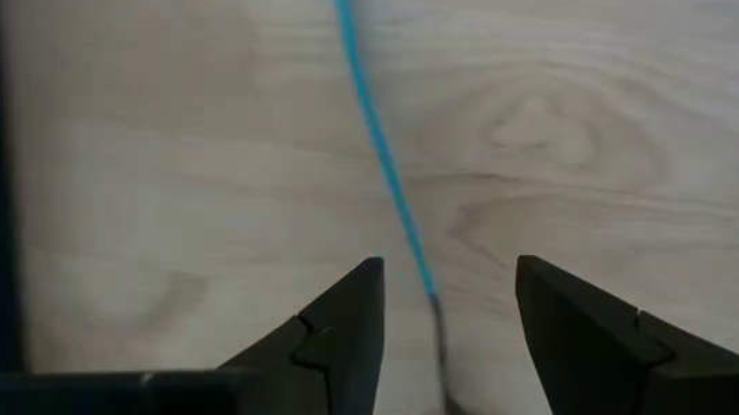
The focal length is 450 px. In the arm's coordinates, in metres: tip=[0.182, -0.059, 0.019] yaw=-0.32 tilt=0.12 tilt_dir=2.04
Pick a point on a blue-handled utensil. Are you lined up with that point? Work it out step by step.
Blue-handled utensil: at (374, 120)
Spot straight below the gripper: (447, 230)
Gap right in the image ≈ -0.021 m
Gap up in the image ≈ 0.033 m
Image right, in the arm's axes = (cos(yaw), sin(yaw)) = (cos(-0.32), sin(-0.32)) = (0.949, -0.315)
Image up, in the arm's axes = (-sin(yaw), cos(yaw)) = (0.315, 0.949)
Move = gap right * image right + gap up * image up = -0.021 * (0.949, -0.315) + 0.033 * (0.315, 0.949) = (-0.010, 0.038) m
Goal = tip + move = (0.182, -0.059) + (-0.010, 0.038) = (0.172, -0.021) m
Distance to move = sqrt((-0.010)^2 + 0.038^2) = 0.039 m
Lined up (within 0.02 m)? 0.039 >= 0.02, so no
